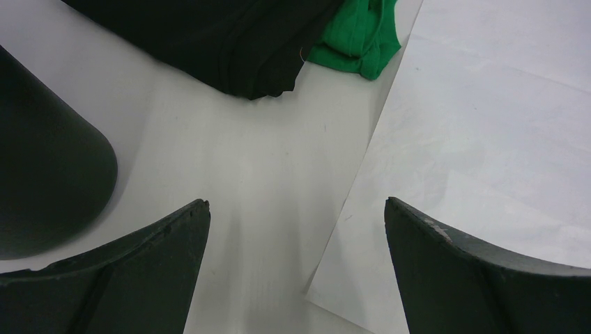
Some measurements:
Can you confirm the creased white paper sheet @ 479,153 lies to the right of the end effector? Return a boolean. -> True
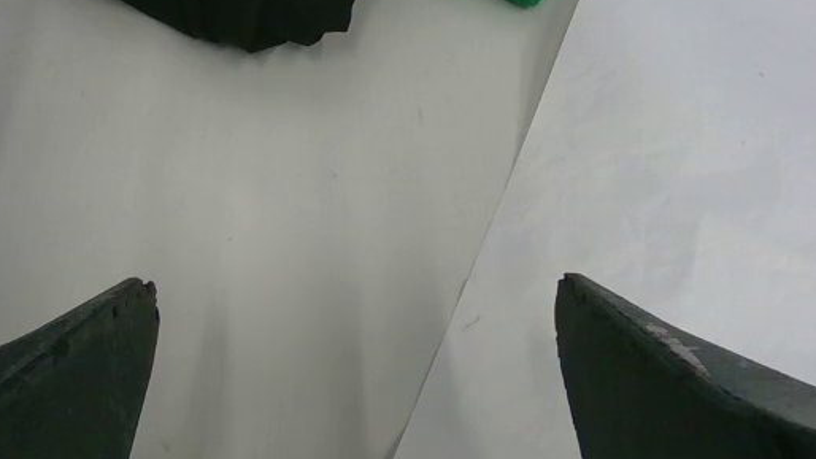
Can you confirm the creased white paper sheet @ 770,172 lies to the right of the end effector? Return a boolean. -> True
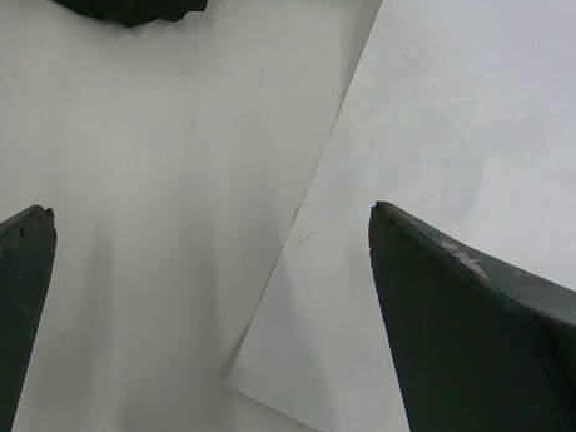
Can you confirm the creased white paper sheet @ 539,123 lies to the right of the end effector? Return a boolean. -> True
